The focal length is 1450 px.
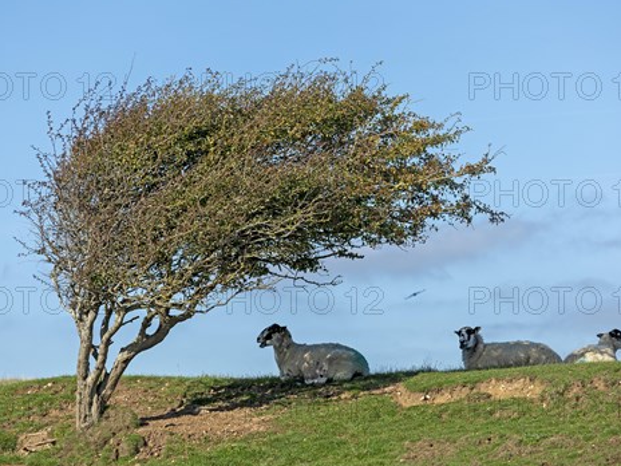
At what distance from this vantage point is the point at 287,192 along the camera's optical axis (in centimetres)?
4064

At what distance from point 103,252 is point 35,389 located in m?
8.39

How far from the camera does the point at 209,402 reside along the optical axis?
43184 mm

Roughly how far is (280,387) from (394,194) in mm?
7085

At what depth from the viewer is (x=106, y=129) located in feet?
135

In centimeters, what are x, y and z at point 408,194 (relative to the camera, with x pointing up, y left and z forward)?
(113, -292, 4290)

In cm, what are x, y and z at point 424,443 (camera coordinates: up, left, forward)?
(-503, -273, 3447)

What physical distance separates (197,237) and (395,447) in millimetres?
8662

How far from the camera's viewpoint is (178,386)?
1775 inches

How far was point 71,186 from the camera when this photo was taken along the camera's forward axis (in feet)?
133

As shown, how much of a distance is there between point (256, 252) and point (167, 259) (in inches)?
101

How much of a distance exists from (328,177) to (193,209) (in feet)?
13.3

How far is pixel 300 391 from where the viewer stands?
142 ft

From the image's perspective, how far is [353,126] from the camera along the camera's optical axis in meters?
42.9

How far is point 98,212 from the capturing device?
40.4 meters

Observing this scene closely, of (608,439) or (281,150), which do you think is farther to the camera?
(281,150)

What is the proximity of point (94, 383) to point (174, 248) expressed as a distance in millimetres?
4616

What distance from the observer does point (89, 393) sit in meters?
40.6

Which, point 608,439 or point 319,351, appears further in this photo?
point 319,351

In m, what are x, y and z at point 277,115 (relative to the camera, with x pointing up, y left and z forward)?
(3.38, 0.95, 41.73)

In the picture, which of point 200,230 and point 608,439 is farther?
point 200,230
